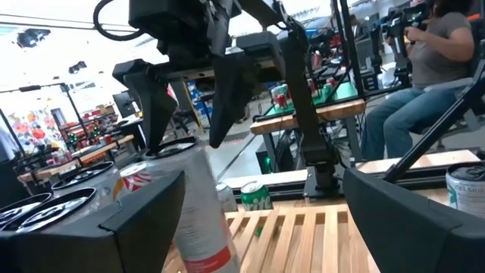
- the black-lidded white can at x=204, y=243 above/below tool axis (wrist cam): Down 10 centimeters.
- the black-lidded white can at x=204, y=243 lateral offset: Left 4 centimeters.
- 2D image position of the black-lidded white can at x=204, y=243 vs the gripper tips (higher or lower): Lower.
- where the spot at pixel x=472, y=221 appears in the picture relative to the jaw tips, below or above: Below.
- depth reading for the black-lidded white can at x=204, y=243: 21 centimeters.
